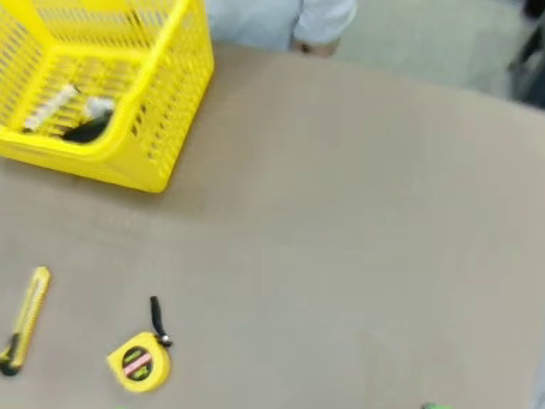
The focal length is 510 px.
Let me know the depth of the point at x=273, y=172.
Approx. 59.2 centimetres.
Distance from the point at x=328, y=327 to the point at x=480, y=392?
Approx. 17.6 centimetres.
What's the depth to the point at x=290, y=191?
Approx. 58.1 centimetres.
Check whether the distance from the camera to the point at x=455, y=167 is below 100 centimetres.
Yes.
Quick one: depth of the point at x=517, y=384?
Approx. 46.9 centimetres.
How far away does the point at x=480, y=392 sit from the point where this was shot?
Approx. 47.3 centimetres.
